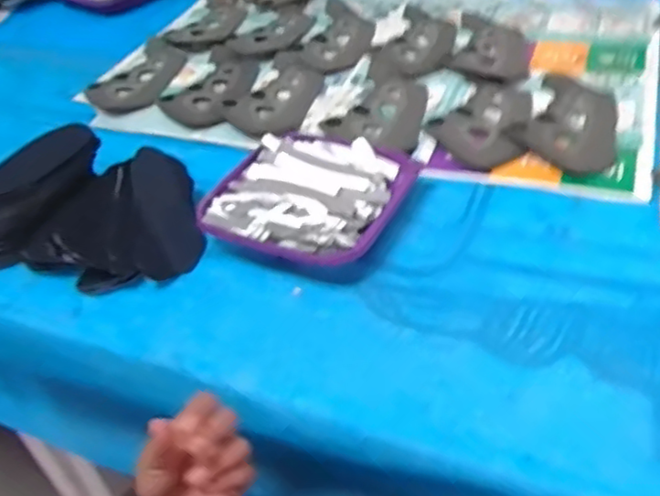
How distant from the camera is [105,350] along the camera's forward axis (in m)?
0.585

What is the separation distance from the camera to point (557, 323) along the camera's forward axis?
54.9 cm

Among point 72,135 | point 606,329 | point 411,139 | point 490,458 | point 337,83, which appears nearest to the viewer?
point 490,458

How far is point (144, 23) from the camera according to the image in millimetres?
1104

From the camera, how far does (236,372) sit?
21.46 inches

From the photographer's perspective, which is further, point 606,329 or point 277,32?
point 277,32

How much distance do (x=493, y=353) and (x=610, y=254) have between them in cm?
16.5

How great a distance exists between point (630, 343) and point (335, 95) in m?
0.496

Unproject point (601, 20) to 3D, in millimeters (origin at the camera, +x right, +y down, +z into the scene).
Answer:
(396, -330, 969)

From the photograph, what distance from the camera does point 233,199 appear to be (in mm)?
661

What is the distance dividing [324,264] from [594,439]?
0.265 m

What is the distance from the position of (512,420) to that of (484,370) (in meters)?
0.048

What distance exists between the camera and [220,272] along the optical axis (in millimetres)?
629

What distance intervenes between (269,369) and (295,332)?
40mm

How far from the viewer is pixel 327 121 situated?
2.668 feet

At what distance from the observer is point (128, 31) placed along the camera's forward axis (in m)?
1.074

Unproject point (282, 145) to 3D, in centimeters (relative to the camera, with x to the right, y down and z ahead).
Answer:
(-5.1, -10.9, 70.5)

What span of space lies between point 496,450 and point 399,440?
0.069 m

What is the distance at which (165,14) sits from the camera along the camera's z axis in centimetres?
113.3

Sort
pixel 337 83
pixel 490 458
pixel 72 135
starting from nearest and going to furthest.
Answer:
pixel 490 458 < pixel 72 135 < pixel 337 83

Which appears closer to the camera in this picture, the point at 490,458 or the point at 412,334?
the point at 490,458

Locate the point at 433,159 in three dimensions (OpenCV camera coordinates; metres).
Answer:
(0.117, -0.100, 0.751)

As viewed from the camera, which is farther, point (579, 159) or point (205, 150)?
point (205, 150)
